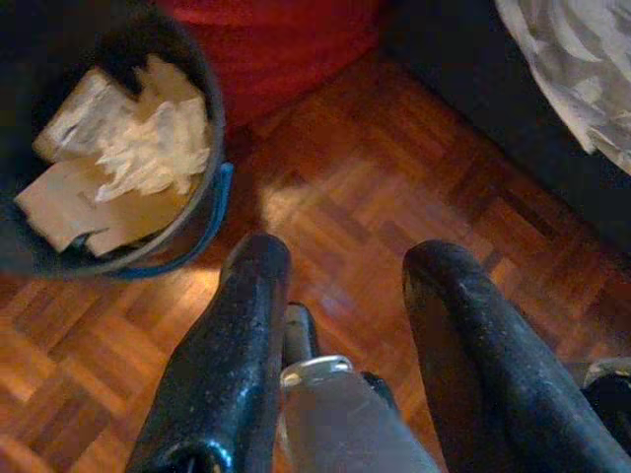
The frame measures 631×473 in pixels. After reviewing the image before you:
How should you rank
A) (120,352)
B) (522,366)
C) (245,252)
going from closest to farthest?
(522,366)
(245,252)
(120,352)

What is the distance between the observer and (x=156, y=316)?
590 millimetres

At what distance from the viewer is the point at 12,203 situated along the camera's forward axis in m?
0.36

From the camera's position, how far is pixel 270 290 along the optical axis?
71 mm

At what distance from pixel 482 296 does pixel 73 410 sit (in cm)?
66.9

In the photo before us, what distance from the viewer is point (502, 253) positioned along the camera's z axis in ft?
2.11

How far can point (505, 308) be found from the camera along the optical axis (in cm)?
6.8

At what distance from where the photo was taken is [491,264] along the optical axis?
2.099ft

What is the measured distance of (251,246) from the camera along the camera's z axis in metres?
0.09

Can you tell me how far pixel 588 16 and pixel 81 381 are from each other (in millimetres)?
715

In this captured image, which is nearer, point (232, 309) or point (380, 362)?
point (232, 309)

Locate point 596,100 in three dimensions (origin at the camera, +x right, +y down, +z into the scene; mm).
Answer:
(240, -118, 339)

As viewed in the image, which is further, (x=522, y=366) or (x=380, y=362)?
(x=380, y=362)

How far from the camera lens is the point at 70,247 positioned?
0.36 meters

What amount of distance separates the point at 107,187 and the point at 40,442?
1.404 ft

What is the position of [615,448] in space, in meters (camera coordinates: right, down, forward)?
(0.037, 0.026, 0.049)

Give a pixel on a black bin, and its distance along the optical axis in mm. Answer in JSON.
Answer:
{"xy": [212, 118], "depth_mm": 308}

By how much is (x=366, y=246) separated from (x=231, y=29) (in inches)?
15.11
